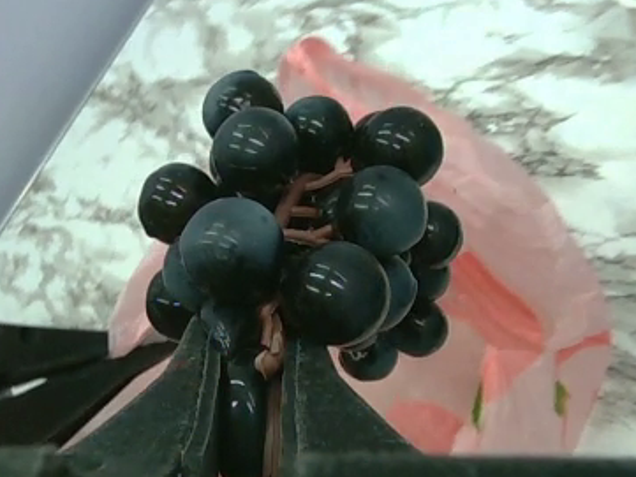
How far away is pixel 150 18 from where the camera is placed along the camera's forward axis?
0.791 metres

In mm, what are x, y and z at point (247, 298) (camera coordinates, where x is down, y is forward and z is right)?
(11, 126, -13)

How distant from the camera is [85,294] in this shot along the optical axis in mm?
632

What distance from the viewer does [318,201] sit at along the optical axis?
15.0 cm

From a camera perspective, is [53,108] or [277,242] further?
[53,108]

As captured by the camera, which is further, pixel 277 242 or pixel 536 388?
pixel 536 388

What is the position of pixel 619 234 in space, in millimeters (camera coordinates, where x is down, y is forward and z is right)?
(-2, 455, 195)

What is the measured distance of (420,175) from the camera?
153 mm

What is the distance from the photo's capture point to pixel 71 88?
81.8 cm

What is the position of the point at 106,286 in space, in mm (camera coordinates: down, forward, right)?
(44, 627, -194)

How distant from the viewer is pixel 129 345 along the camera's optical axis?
0.900 feet

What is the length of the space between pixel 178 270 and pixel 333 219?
0.033 metres

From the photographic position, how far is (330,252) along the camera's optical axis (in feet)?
0.414

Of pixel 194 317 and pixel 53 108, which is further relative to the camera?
pixel 53 108

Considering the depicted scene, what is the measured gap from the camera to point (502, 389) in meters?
0.323

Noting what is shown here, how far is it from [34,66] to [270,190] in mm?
730

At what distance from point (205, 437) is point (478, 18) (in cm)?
56.2

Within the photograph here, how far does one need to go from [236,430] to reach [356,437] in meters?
0.037

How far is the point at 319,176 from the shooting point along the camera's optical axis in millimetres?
153

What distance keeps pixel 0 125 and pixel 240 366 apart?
0.739 metres

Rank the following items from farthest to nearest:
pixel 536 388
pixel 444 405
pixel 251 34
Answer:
pixel 251 34 → pixel 444 405 → pixel 536 388

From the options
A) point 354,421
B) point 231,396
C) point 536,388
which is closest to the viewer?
point 354,421

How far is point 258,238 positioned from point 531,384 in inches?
9.63
